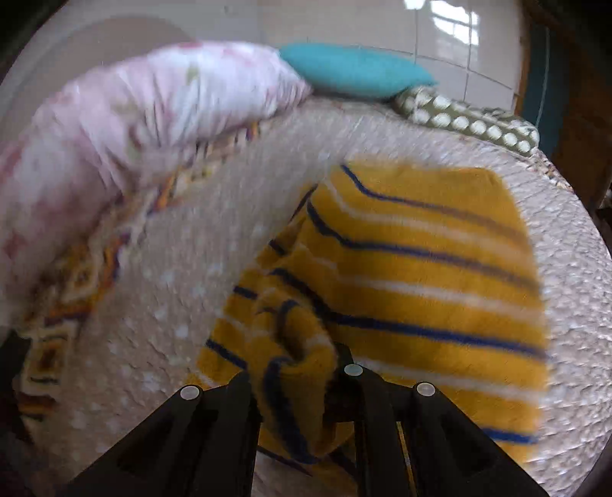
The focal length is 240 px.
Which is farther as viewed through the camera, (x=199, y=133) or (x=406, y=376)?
(x=199, y=133)

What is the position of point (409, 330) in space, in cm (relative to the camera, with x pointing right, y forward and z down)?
(6.0, 11.8, 3.8)

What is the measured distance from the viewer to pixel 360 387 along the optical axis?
7.5cm

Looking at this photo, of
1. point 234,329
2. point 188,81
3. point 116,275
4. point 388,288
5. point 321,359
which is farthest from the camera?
point 188,81

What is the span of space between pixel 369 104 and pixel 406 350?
759 millimetres

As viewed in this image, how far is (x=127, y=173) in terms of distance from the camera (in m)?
0.30

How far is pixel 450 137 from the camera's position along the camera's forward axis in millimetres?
400

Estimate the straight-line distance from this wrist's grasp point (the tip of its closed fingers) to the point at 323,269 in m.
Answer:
0.04

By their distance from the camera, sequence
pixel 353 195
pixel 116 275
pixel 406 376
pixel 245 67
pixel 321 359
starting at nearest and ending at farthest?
pixel 321 359
pixel 406 376
pixel 353 195
pixel 116 275
pixel 245 67

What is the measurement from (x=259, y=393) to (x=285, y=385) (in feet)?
0.03

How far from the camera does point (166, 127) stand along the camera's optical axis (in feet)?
0.98

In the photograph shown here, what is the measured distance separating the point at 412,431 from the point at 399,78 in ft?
2.19

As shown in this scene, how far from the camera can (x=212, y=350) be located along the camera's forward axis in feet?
0.48

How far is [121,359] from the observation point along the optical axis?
14.1 centimetres

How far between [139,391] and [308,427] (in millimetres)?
141

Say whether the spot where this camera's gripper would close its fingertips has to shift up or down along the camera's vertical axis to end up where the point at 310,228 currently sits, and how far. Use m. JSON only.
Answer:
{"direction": "up", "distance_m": 0.061}

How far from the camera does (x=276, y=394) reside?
7.6 cm

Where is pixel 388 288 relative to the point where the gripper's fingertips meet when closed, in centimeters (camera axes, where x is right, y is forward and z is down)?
(5.1, 0.4, -2.2)

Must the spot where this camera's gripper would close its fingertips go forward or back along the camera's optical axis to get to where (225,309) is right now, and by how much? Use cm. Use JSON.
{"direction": "forward", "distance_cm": 3.8}

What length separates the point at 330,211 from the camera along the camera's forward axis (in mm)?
172

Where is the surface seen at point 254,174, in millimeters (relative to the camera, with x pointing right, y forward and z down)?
(-64, 301, -121)

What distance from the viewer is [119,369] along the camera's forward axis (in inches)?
5.33

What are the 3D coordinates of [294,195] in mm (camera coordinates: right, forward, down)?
(-8, 262, -78)

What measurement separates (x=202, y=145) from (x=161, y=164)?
0.14 meters

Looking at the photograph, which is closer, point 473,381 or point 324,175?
point 473,381

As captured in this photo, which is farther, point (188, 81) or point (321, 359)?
point (188, 81)

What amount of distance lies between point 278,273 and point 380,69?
605 millimetres
